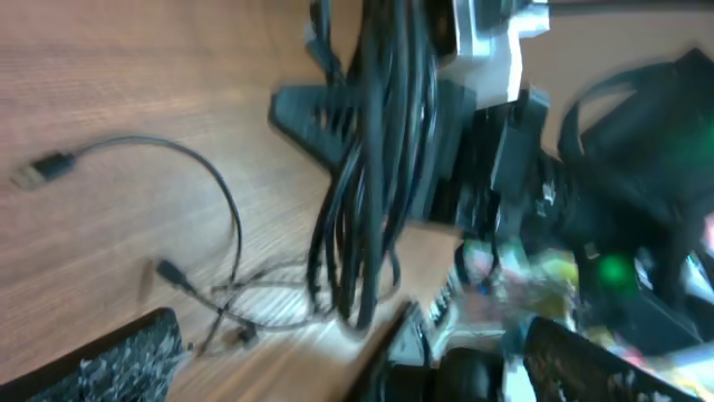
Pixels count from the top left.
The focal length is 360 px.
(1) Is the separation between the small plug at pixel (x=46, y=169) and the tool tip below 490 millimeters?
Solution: yes
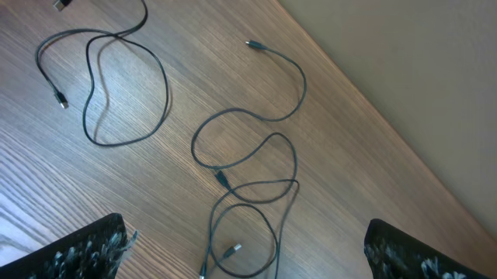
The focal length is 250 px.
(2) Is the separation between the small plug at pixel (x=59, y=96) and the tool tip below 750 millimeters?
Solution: yes
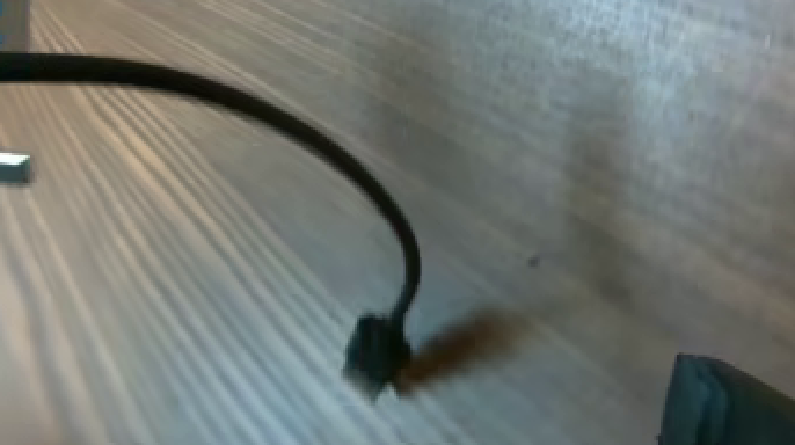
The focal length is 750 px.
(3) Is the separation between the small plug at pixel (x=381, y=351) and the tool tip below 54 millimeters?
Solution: no
